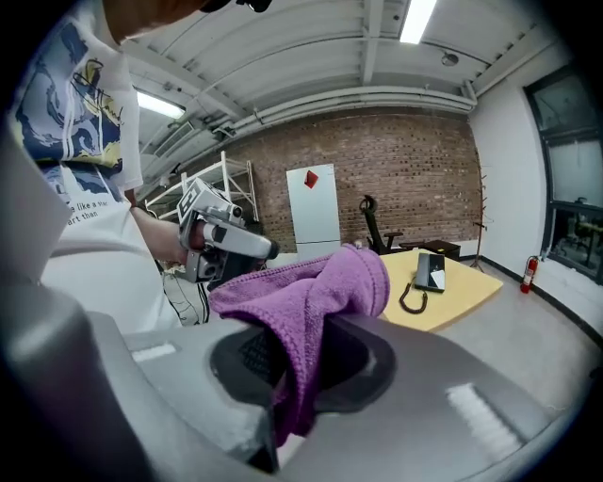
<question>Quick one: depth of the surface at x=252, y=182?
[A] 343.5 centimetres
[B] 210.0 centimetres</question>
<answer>B</answer>
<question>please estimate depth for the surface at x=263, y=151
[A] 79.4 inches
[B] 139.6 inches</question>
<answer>A</answer>
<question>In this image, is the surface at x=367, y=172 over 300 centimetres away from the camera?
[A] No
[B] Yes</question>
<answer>A</answer>
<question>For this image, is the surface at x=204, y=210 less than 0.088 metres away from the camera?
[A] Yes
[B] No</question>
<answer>B</answer>
